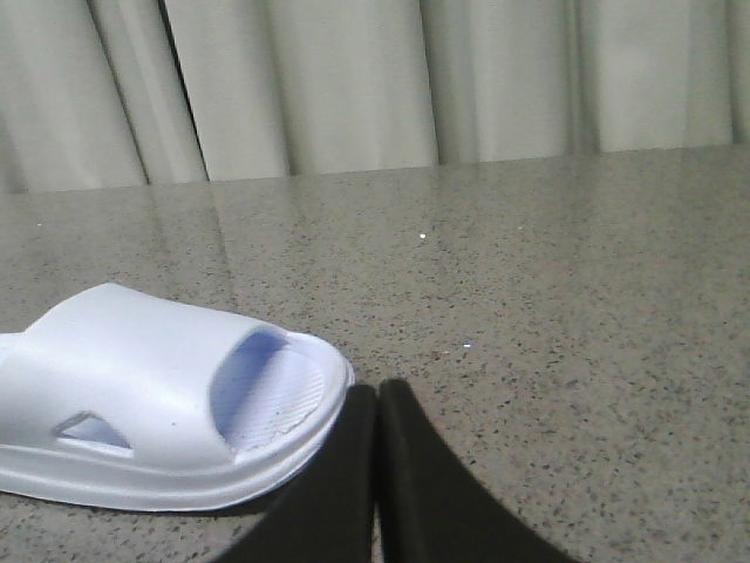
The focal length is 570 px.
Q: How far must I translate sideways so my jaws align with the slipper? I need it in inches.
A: left 3.2
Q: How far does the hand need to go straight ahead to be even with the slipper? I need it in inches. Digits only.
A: 3.2
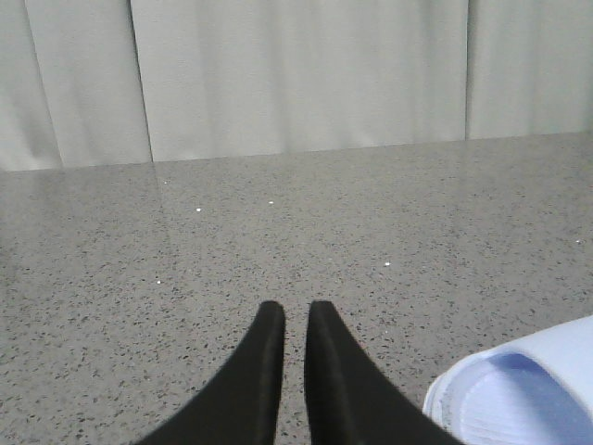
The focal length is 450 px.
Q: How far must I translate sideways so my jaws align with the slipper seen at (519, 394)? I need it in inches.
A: right 3.7
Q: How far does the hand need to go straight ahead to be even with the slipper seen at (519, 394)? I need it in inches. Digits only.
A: 2.1
